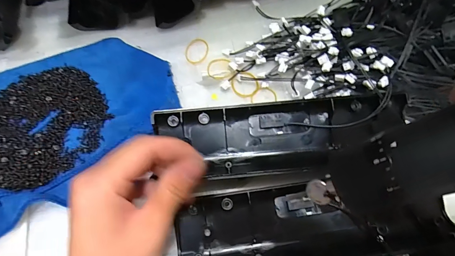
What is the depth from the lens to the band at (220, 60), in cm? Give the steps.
Edge pixels: (206, 67), (228, 67)
True size across the line of sight ≈ 2.4 cm
Size in pixels = 228 - 206 = 22 px
Focal length ≈ 290 px
Distance = focal length * true size / size in pixels = 290 * 2.4 / 22 = 31.6 cm
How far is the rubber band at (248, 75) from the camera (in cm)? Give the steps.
Edge pixels: (233, 92), (255, 76)
True size across the line of sight ≈ 3.0 cm
Size in pixels = sqrt((255 - 233)^2 + (92 - 76)^2) = 27 px
Distance = focal length * true size / size in pixels = 290 * 3.0 / 27 = 32.2 cm
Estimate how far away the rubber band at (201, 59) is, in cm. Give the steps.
Edge pixels: (196, 38), (196, 64)
True size across the line of sight ≈ 2.9 cm
Size in pixels = 64 - 38 = 26 px
Distance = focal length * true size / size in pixels = 290 * 2.9 / 26 = 32.3 cm
